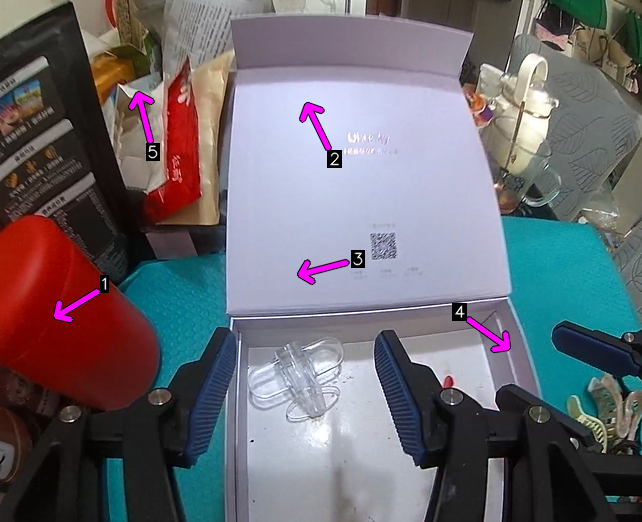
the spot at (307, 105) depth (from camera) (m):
0.24
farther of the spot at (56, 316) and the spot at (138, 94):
spot at (138, 94)
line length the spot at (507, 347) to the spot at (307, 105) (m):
0.26
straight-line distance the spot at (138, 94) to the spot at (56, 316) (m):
0.22
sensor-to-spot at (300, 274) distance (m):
0.22
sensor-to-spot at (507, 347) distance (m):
0.22
